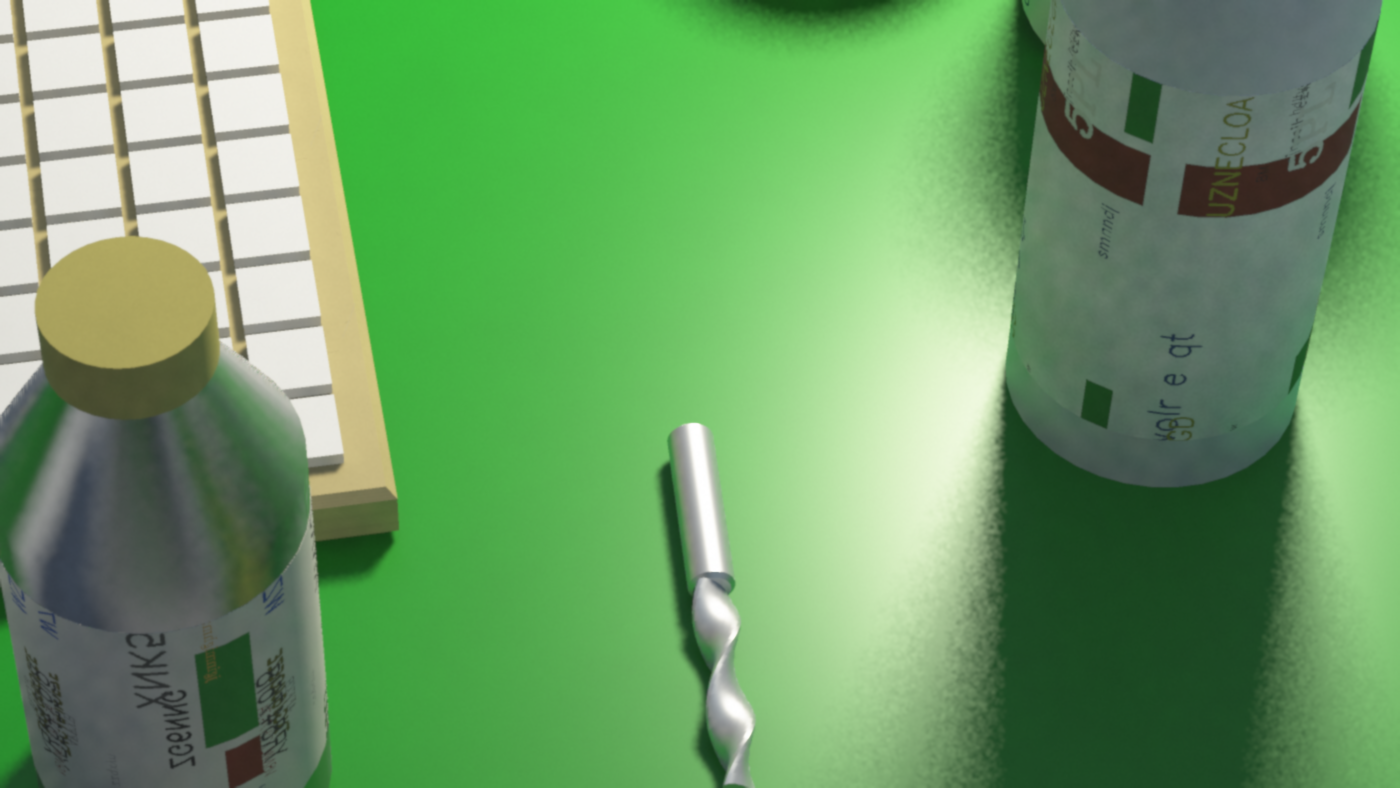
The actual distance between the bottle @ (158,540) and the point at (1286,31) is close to 22.4 cm.
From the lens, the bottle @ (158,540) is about 65.4 cm away.
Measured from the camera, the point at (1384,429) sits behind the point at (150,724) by 12.4 cm.
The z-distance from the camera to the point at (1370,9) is 71.5 cm.
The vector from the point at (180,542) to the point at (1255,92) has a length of 21.5 cm.
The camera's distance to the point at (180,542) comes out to 65.5 cm.
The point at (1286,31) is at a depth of 70.2 cm.
